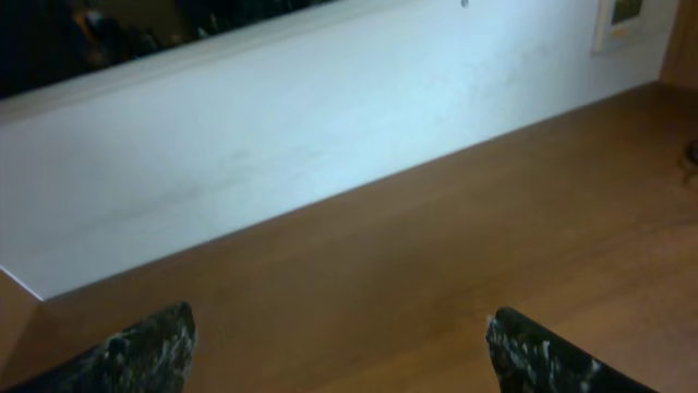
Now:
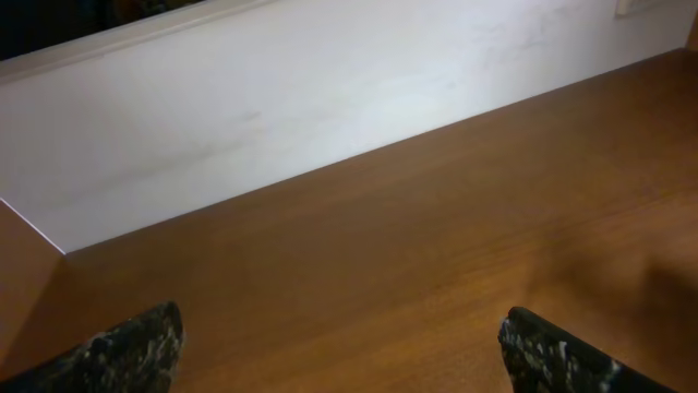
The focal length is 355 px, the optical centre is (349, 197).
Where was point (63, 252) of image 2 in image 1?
[41, 299]
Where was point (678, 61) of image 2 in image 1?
[651, 94]
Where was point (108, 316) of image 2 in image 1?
hidden
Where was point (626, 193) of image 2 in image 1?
[615, 227]
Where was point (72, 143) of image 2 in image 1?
[55, 186]
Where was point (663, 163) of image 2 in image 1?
[647, 196]
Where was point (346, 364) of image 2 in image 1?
out of view
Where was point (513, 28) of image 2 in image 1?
[496, 66]
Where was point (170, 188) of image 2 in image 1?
[157, 228]
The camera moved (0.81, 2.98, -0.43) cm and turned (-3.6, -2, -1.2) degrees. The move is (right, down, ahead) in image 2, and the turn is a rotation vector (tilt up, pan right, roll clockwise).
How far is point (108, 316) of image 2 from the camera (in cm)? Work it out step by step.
In image 1: hidden, so can't triangulate
Estimated depth ≈ 61.8 cm
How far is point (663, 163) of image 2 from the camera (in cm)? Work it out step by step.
In image 1: (647, 196)
Lens distortion: small
With the camera's turn undone = (647, 196) rotated by (3.6, 2, 1.2) degrees = (669, 180)
Shift in y = 180 - 163 = 17 px
Pixels from centre = 180 - 197 = -17 px
Depth = (focal length × move down - pixels from centre × move ahead) / shift = (355 × 2.98 - (-17) × (-0.43)) / 17 = (1057.9 - 7.31) / 17 = 1050.59 / 17 = 61.8 cm
